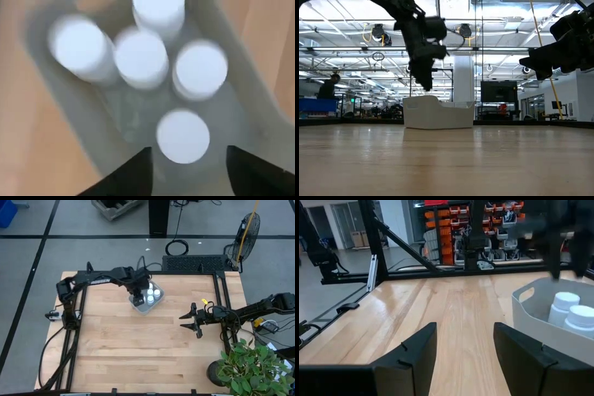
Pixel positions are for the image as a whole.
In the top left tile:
the pale grey basket at (270,137) horizontal side vs hand = right
the pale grey basket at (270,137) approach depth from the gripper tips (cm) = 10
